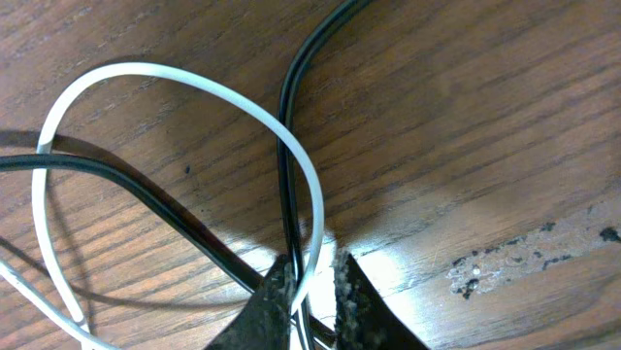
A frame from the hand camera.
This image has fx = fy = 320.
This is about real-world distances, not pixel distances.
The direct distance between the point at column 211, row 289 and the point at column 531, row 250 works out to 4.1 inches.
The point at column 211, row 289 is at a depth of 4.3 inches.
Relative to the camera, the point at column 127, row 18 sits at a depth of 3.3 inches.
The point at column 16, row 96 sits 3.6 inches from the camera.
The vector from the point at column 152, row 258 to the point at column 16, row 96 has a length of 2.5 inches.
The straight-line distance between the point at column 58, row 72 and the point at column 517, row 192 is 5.4 inches.
